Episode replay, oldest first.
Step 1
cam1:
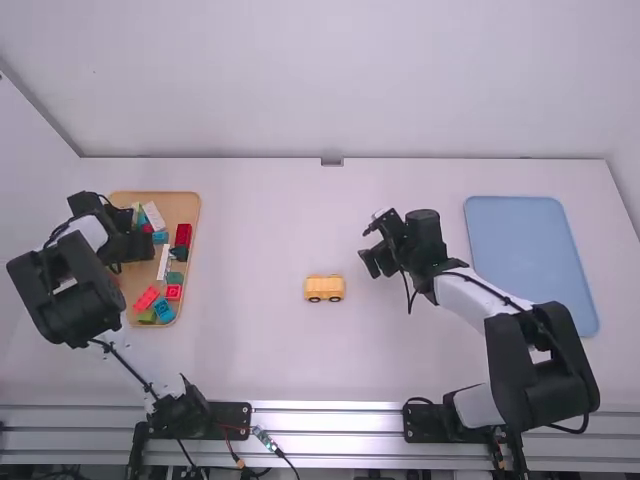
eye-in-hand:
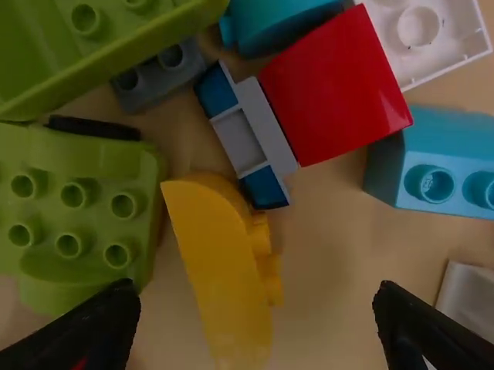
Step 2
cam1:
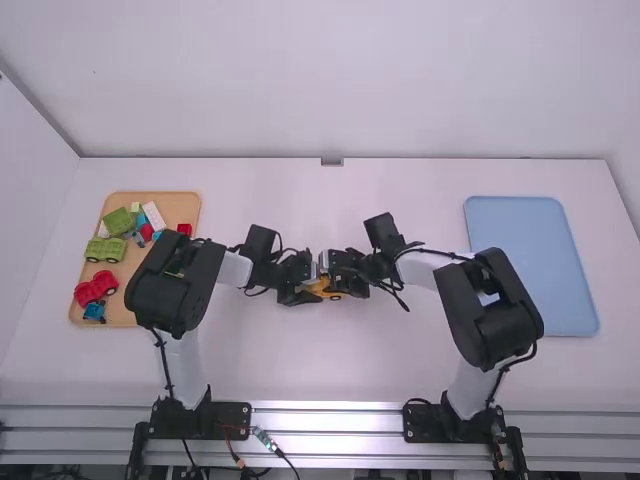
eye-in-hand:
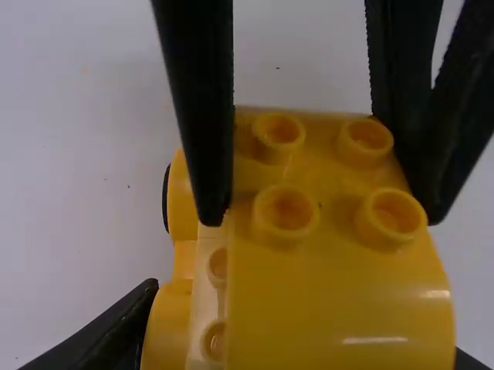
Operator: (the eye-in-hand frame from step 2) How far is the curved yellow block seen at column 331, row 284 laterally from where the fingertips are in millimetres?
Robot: Estimate: 11 mm right.
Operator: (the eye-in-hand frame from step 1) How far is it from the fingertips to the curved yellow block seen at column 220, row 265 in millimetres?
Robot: I'd put it at 21 mm.
